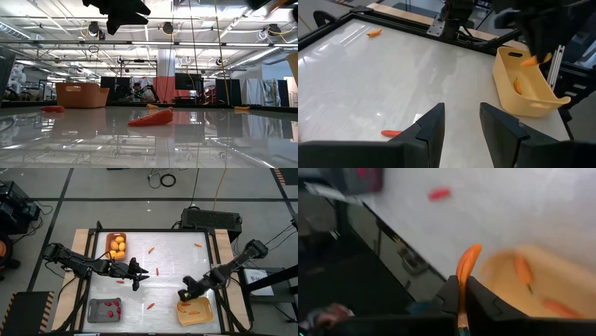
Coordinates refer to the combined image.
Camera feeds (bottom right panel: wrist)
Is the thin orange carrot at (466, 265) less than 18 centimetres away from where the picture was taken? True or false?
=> true
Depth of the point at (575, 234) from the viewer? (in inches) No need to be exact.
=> Maybe 7 inches.
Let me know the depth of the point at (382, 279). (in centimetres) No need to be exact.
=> Somewhere near 227 centimetres.
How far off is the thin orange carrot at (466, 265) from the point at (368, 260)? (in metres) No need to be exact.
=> I'd say 2.63 metres.
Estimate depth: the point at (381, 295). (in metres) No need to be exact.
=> Depth: 2.10 metres.
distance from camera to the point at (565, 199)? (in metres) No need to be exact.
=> It's roughly 0.19 metres from the lens.
